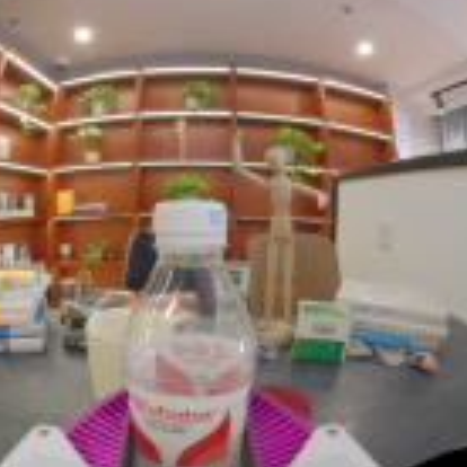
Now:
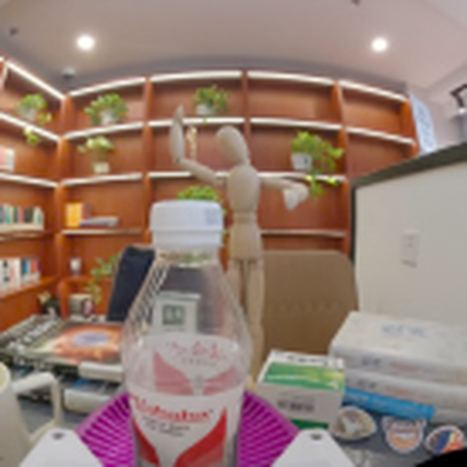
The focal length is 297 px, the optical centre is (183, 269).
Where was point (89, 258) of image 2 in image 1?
[79, 244]
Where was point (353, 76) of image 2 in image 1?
[337, 75]
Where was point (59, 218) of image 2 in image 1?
[50, 205]
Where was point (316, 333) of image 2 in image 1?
hidden
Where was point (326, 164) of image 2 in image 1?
[307, 156]
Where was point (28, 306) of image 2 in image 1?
hidden
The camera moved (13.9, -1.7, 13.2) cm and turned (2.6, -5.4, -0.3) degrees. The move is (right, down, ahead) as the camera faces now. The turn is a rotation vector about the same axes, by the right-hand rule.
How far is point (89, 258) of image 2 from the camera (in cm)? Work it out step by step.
Match in image 1: (79, 244)
Lens distortion: too large to triangulate
Depth by eye ~ 260.3 cm
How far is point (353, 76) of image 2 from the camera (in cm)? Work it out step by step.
Match in image 1: (337, 75)
Lens distortion: too large to triangulate
Depth by eye ~ 181.9 cm
